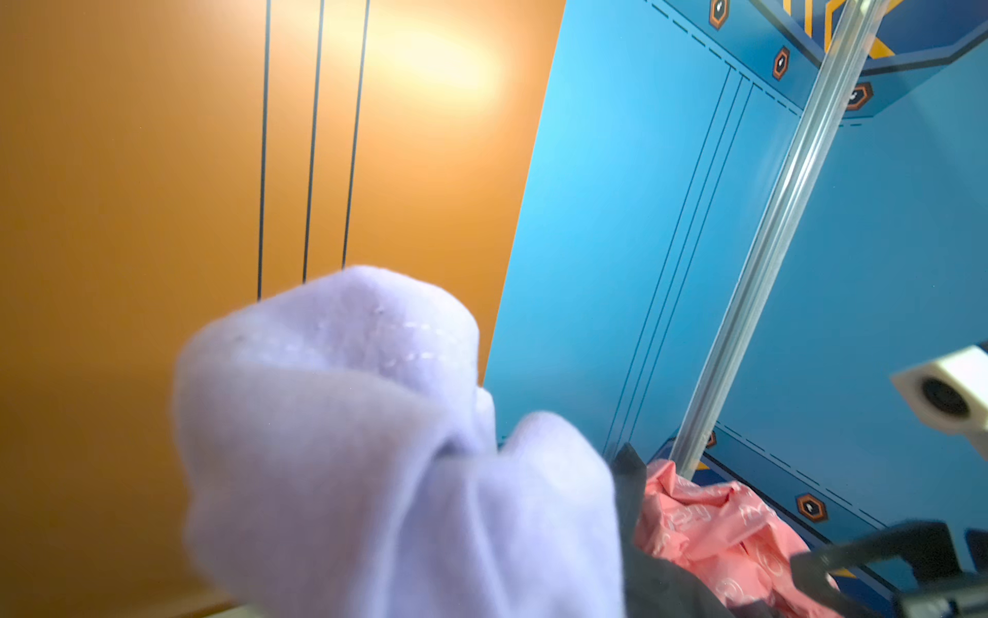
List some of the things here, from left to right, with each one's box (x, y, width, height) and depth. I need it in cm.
1. pink plastic bag: [634, 460, 205, 158]; 49.7 cm
2. metal pole: [671, 0, 217, 478]; 61.1 cm

